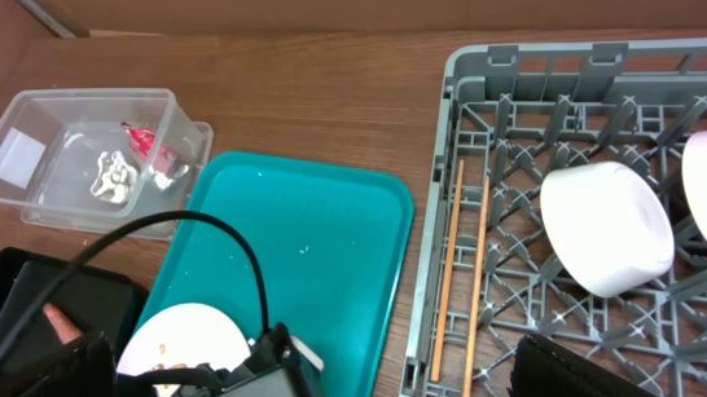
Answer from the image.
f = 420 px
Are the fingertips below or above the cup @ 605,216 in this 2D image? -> below
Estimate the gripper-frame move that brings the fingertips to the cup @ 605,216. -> 0.228 m right / 0.075 m down / 0.222 m forward
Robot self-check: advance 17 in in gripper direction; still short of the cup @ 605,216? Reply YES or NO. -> NO
